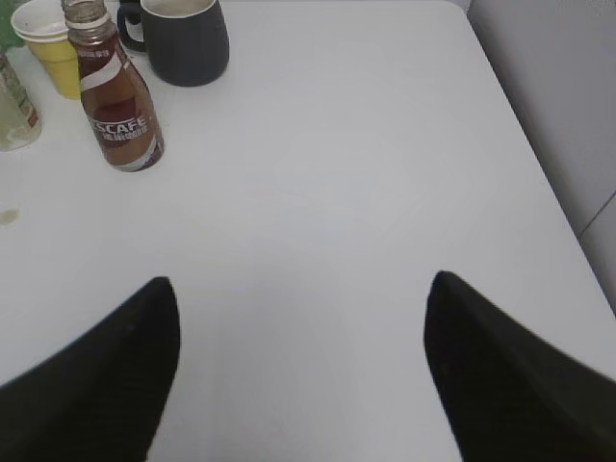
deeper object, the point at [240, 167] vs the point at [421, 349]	the point at [240, 167]
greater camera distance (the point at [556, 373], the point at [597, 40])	the point at [597, 40]
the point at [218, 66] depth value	520 millimeters
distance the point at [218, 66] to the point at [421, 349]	362 millimeters
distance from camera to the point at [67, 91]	498 millimeters
